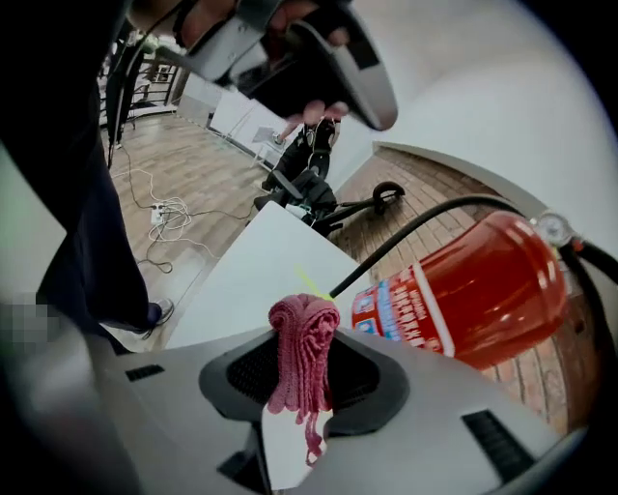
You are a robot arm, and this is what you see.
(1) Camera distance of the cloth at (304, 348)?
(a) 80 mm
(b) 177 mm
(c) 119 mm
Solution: (a) 80 mm
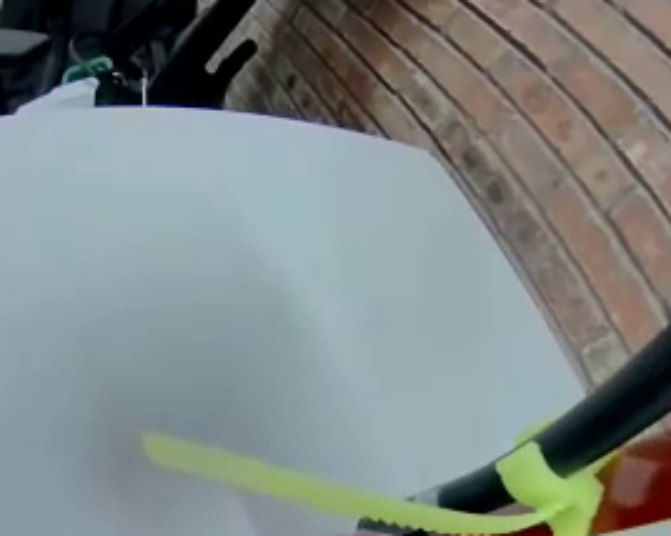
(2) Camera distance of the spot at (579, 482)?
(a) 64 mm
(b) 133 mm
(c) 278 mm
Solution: (a) 64 mm
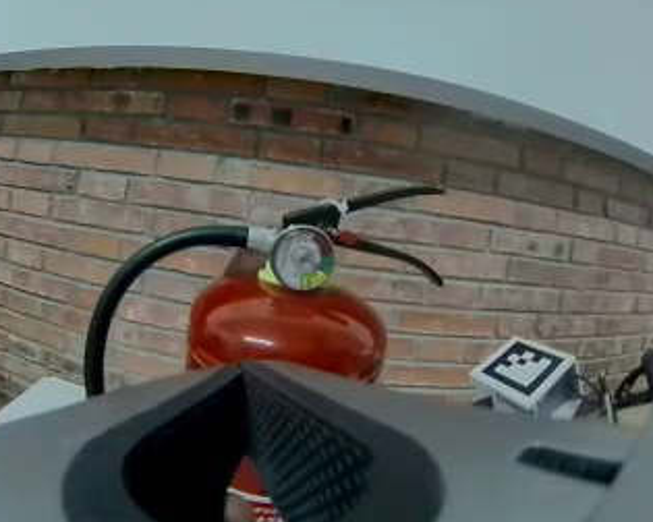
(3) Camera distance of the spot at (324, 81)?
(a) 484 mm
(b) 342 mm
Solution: (a) 484 mm
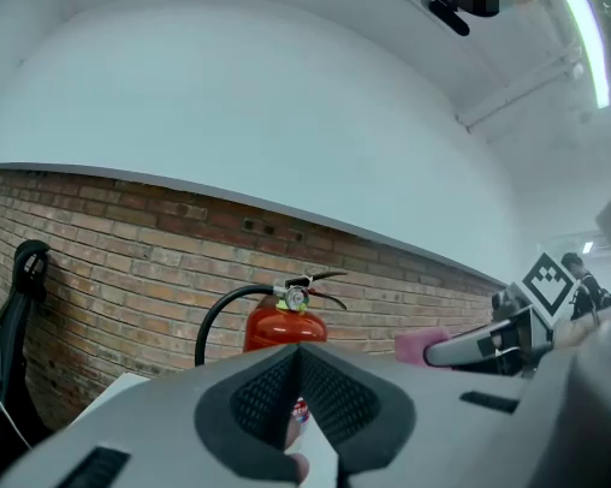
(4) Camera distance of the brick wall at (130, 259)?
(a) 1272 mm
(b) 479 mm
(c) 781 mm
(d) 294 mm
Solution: (b) 479 mm
